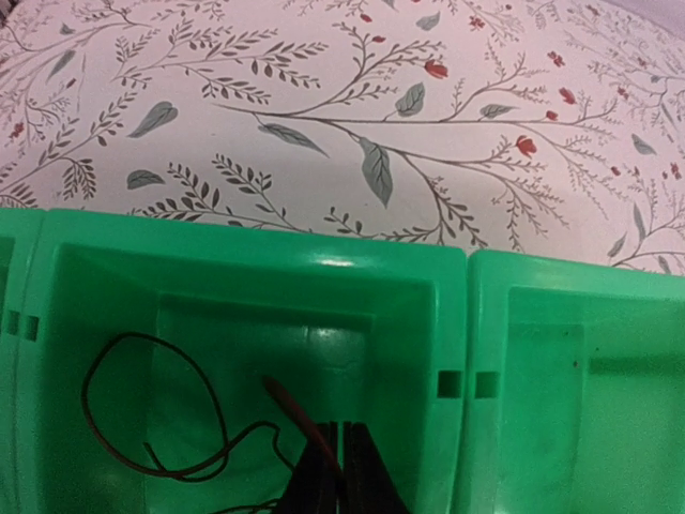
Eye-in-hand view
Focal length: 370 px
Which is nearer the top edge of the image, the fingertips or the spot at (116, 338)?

The spot at (116, 338) is closer to the top edge than the fingertips.

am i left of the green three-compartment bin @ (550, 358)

yes

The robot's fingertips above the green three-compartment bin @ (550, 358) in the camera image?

No.

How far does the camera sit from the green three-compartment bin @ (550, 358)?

0.161 m from the camera.

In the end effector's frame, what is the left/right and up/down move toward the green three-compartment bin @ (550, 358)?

Move 0.108 m right and 0.032 m down.

